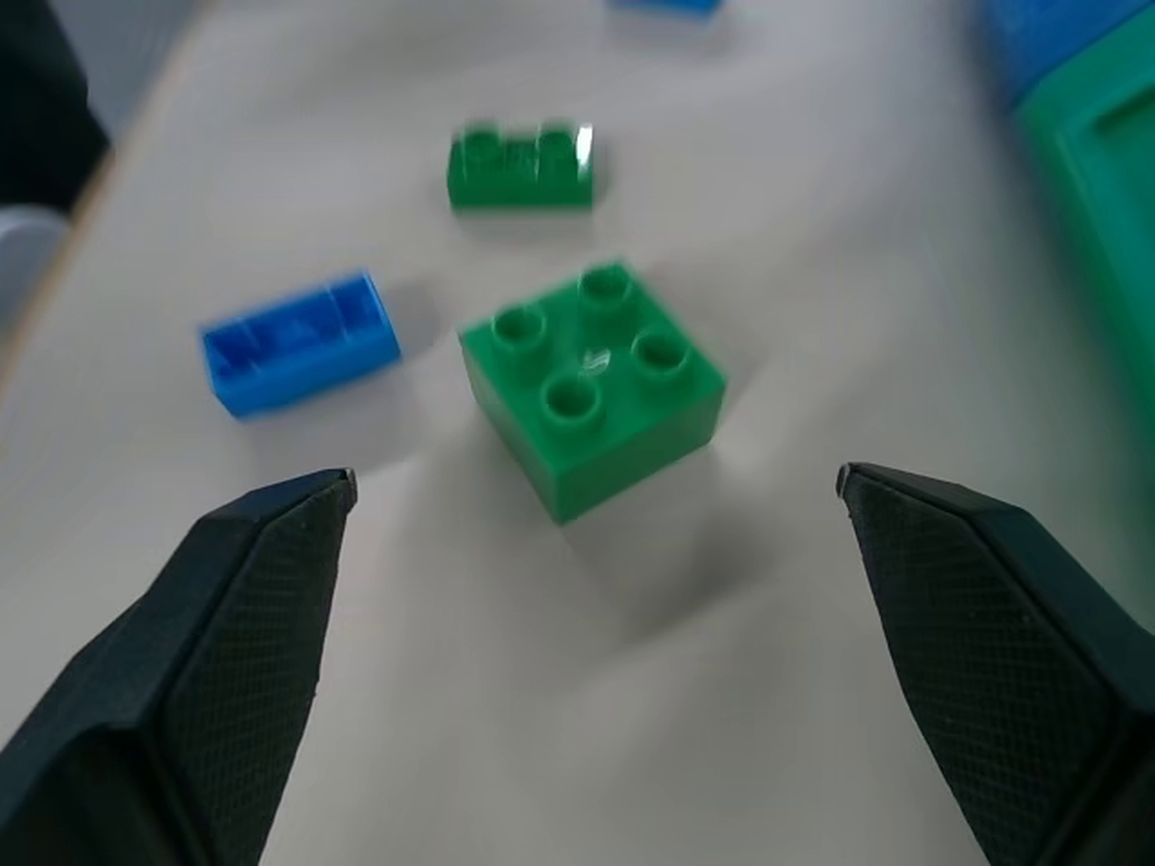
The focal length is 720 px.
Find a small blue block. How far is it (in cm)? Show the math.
Location: (282, 352)
Endpoints: (210, 378), (386, 317)
Size in the image = sqrt((386 - 210)^2 + (378 - 317)^2) = 186 px
Real size ≈ 3.4 cm
Depth = focal length * real size / size in the image = 720 * 3.4 / 186 = 13.2 cm
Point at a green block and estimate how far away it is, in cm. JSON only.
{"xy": [591, 383], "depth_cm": 11.3}
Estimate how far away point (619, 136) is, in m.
0.177
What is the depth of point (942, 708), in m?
0.077
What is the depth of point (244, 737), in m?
0.066
